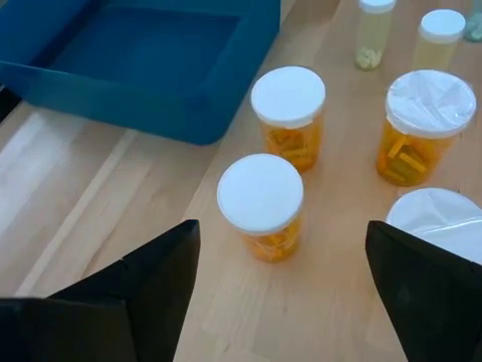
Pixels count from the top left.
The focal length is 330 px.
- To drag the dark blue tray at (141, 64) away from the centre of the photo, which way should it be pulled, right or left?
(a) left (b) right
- a
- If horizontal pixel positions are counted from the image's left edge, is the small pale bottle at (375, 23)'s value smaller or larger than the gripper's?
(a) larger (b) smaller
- a
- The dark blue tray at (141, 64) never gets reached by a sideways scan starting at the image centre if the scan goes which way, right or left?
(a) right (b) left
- a
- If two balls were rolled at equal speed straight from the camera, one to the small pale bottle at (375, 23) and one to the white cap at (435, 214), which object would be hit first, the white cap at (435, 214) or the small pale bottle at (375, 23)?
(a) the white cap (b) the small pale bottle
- a
